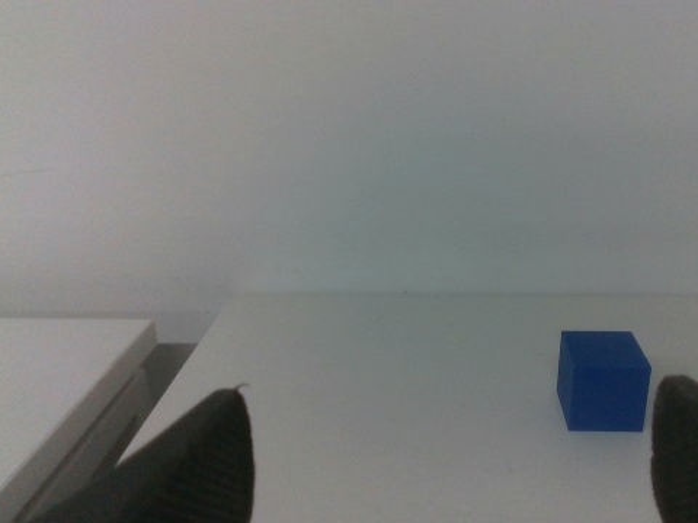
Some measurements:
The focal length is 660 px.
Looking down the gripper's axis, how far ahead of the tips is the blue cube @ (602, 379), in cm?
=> 27.7 centimeters
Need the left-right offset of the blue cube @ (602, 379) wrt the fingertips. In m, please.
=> 0.110 meters to the right
